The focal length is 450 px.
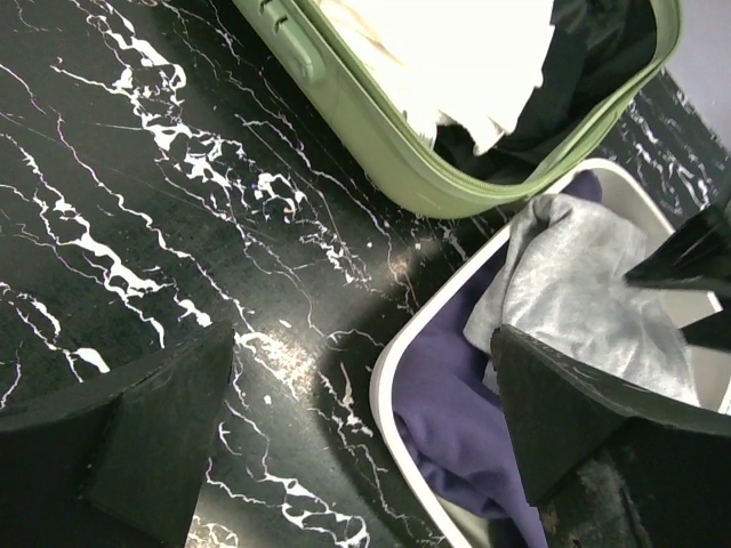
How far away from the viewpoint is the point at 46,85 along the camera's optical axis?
1.044ft

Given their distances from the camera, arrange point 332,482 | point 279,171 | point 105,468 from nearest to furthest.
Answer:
point 105,468, point 332,482, point 279,171

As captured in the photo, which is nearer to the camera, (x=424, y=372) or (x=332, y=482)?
(x=424, y=372)

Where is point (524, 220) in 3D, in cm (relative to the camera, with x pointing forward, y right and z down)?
(34.7, 12.3, -4.5)

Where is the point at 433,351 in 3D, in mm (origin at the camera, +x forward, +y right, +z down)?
(351, 52, 57)

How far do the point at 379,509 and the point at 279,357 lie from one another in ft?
0.484

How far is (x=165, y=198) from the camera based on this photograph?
0.336 meters

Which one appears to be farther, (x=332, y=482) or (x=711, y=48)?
(x=711, y=48)

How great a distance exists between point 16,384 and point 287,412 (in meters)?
0.177

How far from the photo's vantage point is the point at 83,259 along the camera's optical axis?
308 millimetres

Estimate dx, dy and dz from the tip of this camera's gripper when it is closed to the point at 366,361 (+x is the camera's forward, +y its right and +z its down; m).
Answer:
(0.226, 0.001, 0.051)

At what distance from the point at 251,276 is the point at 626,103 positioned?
35.7 centimetres

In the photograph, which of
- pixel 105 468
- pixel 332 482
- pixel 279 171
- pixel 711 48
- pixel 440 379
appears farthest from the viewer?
pixel 711 48

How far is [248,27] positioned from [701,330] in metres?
0.478

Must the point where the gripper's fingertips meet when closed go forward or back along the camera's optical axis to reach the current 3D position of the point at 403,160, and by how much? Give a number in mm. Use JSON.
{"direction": "forward", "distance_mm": 160}

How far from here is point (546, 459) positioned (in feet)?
0.346

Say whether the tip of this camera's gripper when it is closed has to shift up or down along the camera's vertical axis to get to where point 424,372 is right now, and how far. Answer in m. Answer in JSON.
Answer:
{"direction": "down", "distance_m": 0.048}

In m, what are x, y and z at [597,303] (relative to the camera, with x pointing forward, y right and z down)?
(0.377, 0.196, 0.021)

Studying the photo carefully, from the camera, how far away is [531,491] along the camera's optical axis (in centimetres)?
11.5

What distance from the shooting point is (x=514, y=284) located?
0.340m

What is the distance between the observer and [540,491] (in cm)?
10.9

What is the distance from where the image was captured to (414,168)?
0.307 metres

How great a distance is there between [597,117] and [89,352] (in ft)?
1.399

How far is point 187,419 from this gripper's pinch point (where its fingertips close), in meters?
0.060

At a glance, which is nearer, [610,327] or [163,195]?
[163,195]

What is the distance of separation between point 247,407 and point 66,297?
14.5 cm

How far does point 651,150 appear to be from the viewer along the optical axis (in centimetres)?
58.1
